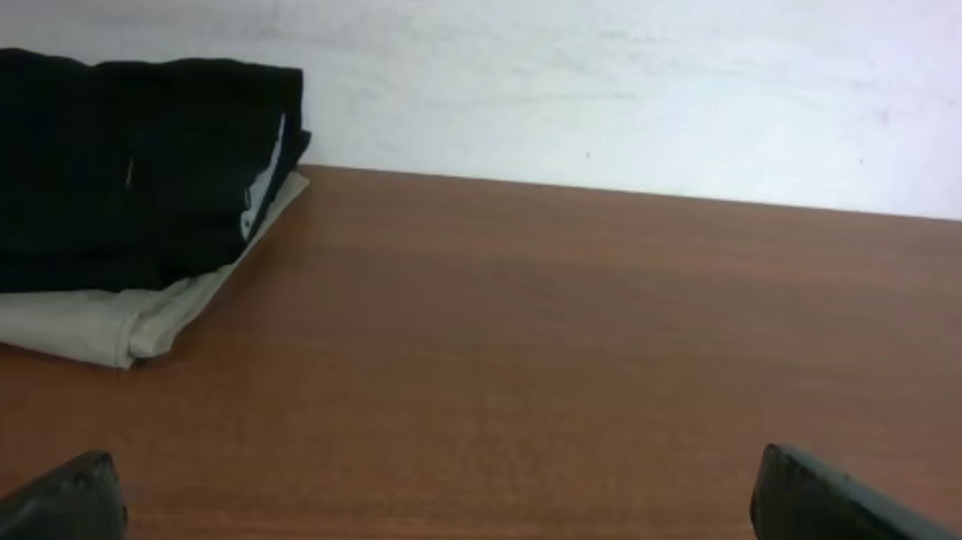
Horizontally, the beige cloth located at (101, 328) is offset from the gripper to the left.
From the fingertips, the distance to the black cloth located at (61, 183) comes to 43 cm.
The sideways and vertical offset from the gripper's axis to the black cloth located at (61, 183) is 26 cm left and 8 cm down.
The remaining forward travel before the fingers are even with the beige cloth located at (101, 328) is 23 cm.
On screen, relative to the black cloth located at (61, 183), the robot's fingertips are lower.
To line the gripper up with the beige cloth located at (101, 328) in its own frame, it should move 19 cm left and 12 cm down.
